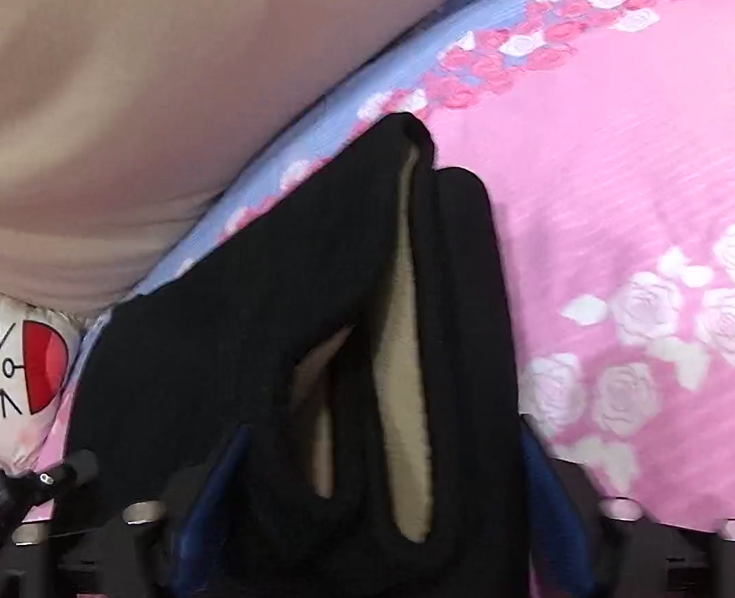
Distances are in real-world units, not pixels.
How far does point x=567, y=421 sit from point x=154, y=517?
10.6 centimetres.
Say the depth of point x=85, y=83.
30.3 centimetres.
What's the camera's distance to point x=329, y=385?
13.4 centimetres.
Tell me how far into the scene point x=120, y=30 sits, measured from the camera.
27.1 centimetres.
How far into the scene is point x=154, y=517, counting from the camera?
7.1 centimetres.
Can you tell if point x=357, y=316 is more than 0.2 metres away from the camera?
Nope.
